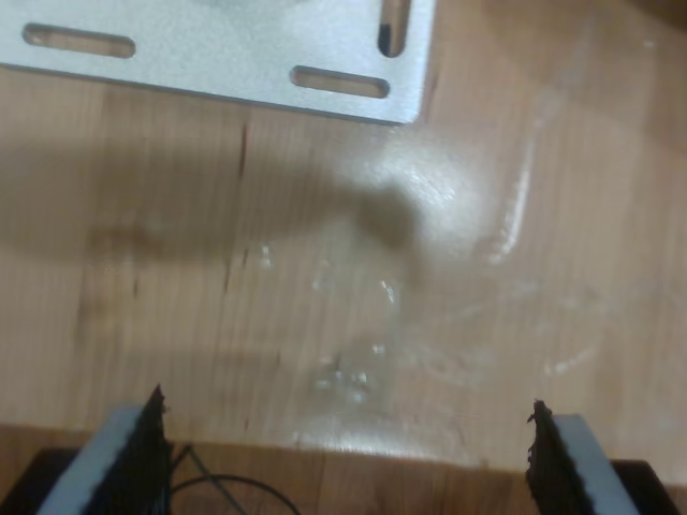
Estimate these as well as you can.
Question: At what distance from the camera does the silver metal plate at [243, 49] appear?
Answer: 202 mm

